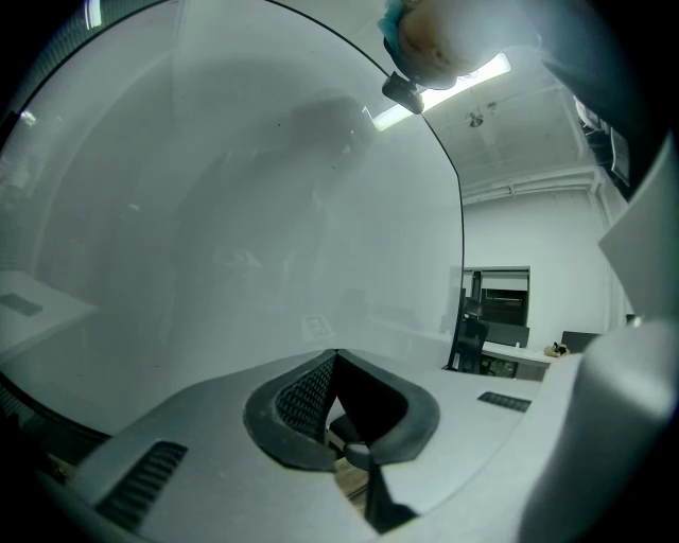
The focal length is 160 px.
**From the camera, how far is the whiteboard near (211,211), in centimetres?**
9.3 cm

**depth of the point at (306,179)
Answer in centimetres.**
13.8 cm

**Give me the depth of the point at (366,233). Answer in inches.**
7.3 in

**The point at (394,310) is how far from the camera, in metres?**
0.222 m

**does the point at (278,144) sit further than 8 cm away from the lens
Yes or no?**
yes

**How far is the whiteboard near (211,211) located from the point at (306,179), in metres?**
0.087 m

